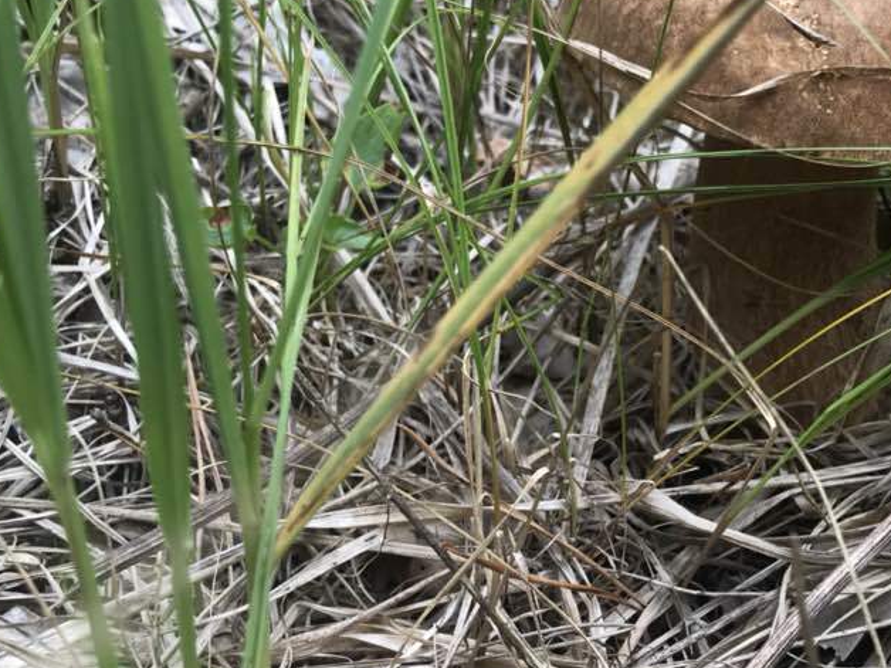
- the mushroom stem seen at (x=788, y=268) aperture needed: 4.1 cm.
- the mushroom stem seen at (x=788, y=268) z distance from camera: 38.8 cm.
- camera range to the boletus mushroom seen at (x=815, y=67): 31.0 cm.
